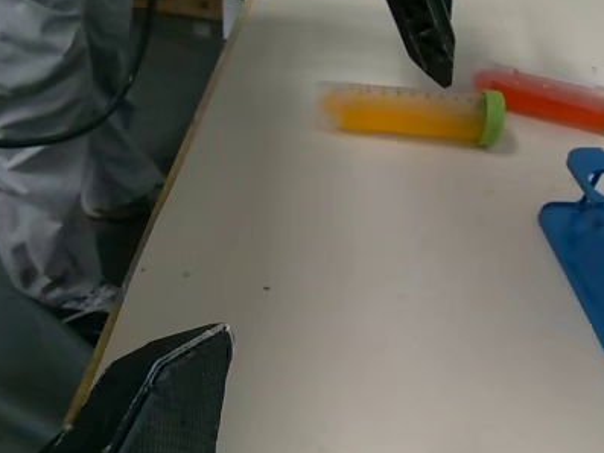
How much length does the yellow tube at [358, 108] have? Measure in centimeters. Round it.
11 centimeters
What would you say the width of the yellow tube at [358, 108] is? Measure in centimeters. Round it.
3 centimeters
